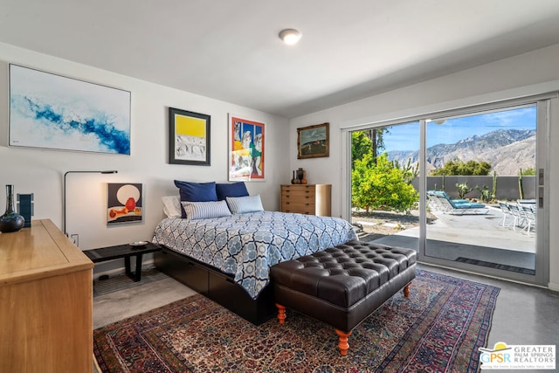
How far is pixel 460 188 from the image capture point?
11.4 ft

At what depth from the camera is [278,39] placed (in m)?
2.50

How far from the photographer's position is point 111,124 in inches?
125

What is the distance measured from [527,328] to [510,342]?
353mm

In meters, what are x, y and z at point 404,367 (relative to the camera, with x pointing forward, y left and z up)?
(1.59, -0.77, -1.12)

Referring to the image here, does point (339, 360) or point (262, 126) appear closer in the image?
point (339, 360)

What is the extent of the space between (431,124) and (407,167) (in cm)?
68

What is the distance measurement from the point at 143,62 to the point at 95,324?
2672 mm

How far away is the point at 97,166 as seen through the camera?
123 inches

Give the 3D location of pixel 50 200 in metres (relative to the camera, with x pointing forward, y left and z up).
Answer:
(2.80, 2.49, -0.15)

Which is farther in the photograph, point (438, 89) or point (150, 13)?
point (438, 89)

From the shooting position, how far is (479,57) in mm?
2871

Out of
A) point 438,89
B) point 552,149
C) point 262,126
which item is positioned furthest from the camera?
point 262,126

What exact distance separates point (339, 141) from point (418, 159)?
1377 mm

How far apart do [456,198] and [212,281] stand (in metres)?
3.30

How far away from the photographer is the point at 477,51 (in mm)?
2729

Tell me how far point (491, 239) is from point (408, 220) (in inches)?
38.9

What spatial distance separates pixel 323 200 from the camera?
15.3 ft

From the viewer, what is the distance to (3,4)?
200 centimetres

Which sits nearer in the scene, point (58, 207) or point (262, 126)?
point (58, 207)

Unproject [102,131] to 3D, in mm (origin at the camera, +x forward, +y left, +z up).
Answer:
(3117, 2138, 665)

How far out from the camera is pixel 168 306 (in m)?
2.40

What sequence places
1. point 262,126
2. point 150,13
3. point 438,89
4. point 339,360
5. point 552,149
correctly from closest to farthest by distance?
point 339,360
point 150,13
point 552,149
point 438,89
point 262,126
